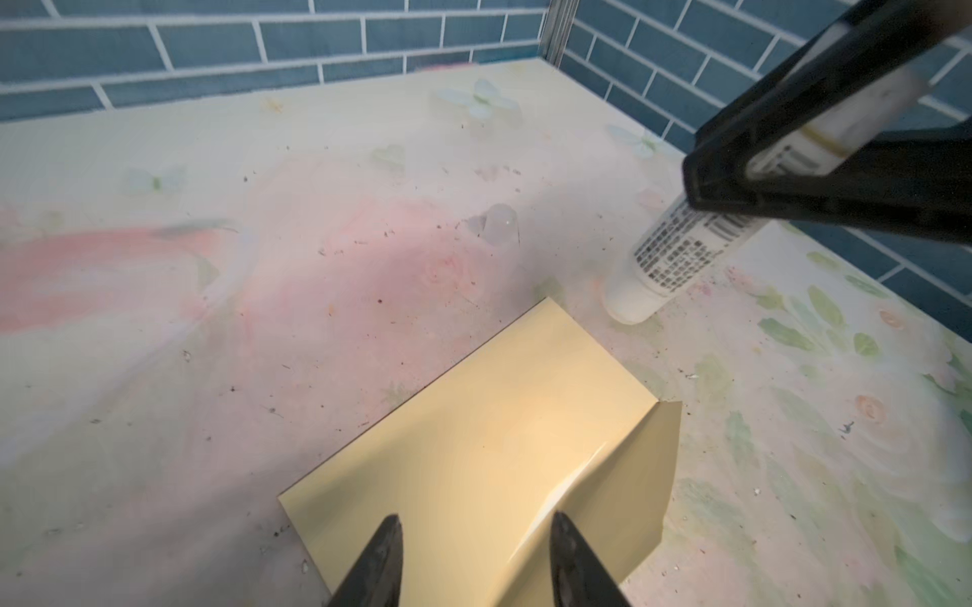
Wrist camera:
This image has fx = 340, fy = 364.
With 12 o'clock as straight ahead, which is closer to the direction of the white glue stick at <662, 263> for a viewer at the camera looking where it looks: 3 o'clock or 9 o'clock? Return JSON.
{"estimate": "3 o'clock"}
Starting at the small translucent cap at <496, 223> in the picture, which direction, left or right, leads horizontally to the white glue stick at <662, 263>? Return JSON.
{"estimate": "right"}
